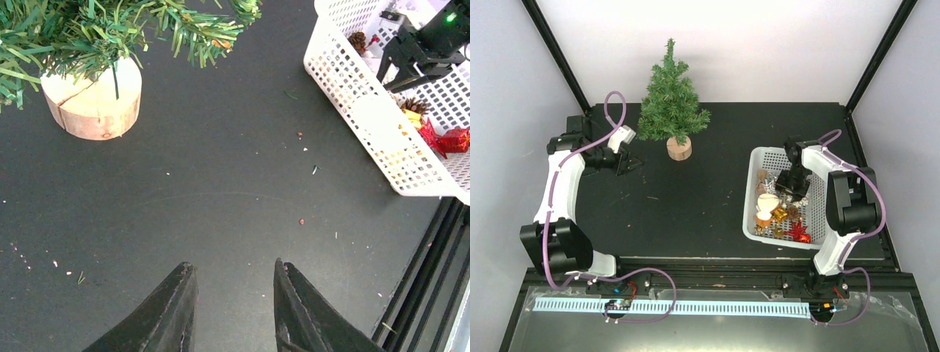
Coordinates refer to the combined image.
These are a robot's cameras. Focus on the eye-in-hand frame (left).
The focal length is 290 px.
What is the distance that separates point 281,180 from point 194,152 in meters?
0.12

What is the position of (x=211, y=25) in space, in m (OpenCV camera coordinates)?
(-0.016, -0.096, 0.181)

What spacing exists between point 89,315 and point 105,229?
80mm

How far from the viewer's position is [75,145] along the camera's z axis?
0.31 m

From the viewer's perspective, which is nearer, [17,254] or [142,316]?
[142,316]

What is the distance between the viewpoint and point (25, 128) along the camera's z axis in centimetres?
29.7

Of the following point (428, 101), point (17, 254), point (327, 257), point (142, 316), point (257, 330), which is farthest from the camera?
point (428, 101)

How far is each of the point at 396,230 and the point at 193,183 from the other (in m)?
0.31

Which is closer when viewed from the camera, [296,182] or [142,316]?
[142,316]

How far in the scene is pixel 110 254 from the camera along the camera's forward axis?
0.938 feet

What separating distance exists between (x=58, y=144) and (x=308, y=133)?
1.066 ft

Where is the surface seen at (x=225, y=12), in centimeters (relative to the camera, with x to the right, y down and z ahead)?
(-1.6, -26.5, 45.9)

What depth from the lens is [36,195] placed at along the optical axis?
11.04 inches

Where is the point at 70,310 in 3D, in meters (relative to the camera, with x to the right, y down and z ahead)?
(-0.150, 0.121, 0.259)

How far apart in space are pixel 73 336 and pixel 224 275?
0.497 feet

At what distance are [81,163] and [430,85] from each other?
0.58 metres

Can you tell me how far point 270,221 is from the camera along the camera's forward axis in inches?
14.17

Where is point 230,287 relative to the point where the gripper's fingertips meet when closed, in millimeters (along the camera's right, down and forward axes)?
(-6, 87, 221)

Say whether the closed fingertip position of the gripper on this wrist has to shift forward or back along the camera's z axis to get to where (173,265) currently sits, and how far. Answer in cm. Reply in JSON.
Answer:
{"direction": "forward", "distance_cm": 20.7}

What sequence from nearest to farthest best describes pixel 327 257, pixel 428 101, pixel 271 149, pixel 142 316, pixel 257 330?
1. pixel 142 316
2. pixel 257 330
3. pixel 327 257
4. pixel 271 149
5. pixel 428 101

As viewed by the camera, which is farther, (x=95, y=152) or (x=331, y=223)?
(x=331, y=223)

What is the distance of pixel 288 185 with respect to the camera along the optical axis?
38.9cm

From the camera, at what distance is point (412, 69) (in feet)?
1.32

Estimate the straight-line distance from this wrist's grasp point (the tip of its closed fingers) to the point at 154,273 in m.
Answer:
0.23

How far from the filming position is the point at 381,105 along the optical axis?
0.38 meters

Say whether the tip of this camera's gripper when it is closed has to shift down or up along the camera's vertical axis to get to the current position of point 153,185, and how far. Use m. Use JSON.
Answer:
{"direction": "up", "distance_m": 0.024}

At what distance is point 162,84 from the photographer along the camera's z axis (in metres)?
0.37
